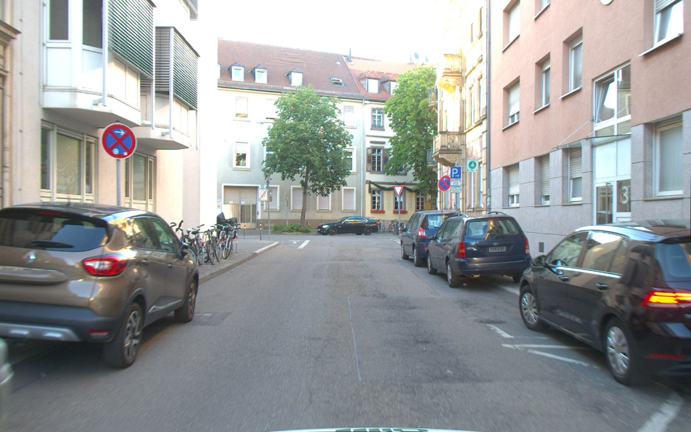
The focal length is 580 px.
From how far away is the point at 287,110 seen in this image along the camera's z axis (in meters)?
45.6

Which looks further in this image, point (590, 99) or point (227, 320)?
point (590, 99)

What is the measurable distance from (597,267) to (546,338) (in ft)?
3.80

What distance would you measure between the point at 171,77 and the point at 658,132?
11975mm

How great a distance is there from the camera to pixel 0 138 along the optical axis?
386 inches

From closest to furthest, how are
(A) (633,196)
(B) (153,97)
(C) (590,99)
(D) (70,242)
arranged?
(D) (70,242), (A) (633,196), (C) (590,99), (B) (153,97)

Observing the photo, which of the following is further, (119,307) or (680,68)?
(680,68)

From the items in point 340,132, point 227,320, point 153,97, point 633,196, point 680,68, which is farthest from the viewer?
point 340,132

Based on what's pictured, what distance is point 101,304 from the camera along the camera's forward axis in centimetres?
549

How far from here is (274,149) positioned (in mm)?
45622

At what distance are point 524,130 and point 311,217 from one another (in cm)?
3645

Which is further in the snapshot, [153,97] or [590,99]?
[153,97]

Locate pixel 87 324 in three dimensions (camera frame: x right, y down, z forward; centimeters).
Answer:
(-246, 99, 542)

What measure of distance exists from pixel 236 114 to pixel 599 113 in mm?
41263

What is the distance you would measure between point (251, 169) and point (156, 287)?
1800 inches

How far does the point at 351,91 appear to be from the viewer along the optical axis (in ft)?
186

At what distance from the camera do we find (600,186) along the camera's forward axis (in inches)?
534

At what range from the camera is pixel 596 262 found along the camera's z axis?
21.8 feet

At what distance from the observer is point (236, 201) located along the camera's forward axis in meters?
51.7

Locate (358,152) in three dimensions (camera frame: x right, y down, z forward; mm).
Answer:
(761, -5478, 55805)

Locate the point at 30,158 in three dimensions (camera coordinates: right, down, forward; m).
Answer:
(-6.05, -0.97, 10.94)

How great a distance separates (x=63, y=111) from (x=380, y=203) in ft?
151

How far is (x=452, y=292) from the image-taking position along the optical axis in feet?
38.1
